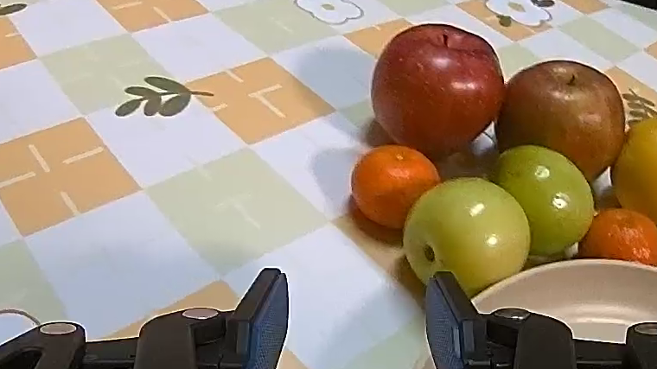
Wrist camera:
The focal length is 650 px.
Q1. On the screen, which way vertically is the green apple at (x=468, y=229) from the bowl at (x=598, y=295)? Up or down?
A1. up

Q2. The bowl at (x=598, y=295) is the target. Which way does the green apple have to move in the image to reach it, right or left?
A2. right

Q3. Is the green apple too wide for gripper fingers that max out at 100 mm?
A3. no

